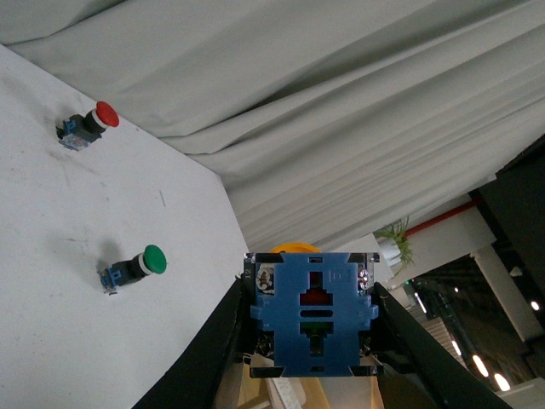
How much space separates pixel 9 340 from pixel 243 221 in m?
0.903

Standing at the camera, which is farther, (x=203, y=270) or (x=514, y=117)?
(x=514, y=117)

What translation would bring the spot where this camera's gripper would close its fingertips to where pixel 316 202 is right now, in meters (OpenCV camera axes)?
(0.160, -0.047, 1.219)

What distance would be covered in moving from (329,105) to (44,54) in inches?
21.76

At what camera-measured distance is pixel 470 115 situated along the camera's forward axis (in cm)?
112.3

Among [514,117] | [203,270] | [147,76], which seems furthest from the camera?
[514,117]

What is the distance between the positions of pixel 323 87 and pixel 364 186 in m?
0.729

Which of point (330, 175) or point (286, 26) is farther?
point (330, 175)

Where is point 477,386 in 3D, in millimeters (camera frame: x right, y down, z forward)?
(38, 33, 63)

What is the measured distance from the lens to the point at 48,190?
397mm

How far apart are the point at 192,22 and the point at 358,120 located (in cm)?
58.6

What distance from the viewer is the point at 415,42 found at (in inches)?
27.34

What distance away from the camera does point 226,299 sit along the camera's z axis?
8.5 centimetres

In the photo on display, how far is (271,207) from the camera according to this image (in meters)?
1.174

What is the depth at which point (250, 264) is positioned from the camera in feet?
0.292

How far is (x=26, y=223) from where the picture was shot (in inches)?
13.79

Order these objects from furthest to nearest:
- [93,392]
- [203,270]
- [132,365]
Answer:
[203,270], [132,365], [93,392]

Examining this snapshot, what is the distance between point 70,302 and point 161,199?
0.986 feet

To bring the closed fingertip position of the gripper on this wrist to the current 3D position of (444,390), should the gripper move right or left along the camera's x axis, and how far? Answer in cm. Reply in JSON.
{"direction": "right", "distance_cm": 2.3}

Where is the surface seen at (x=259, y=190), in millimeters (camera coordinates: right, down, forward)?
(-41, -57, 1049)

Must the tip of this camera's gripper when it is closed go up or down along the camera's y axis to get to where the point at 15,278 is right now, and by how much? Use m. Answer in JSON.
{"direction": "down", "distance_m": 0.043}

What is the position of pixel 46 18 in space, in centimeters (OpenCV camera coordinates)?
(-26.9, -22.7, 40.0)

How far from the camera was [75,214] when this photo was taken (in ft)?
1.373

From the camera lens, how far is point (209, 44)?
526 mm

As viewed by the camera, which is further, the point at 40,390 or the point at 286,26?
the point at 286,26

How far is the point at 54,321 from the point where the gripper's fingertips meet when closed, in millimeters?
331

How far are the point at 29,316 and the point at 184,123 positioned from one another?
1.570ft
